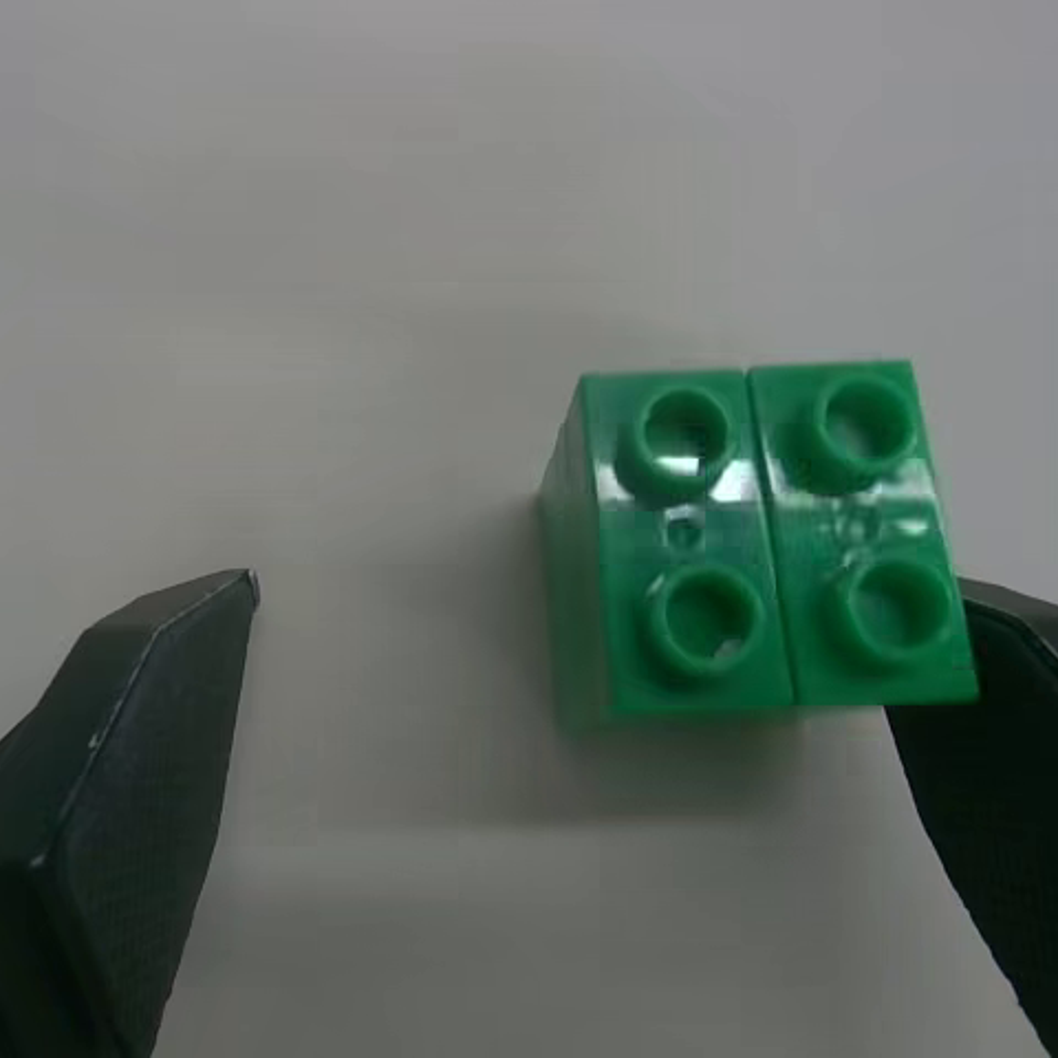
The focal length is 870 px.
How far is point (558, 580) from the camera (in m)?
0.093
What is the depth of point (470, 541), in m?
0.107
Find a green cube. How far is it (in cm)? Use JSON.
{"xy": [662, 583], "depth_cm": 7.8}
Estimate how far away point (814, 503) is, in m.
0.081
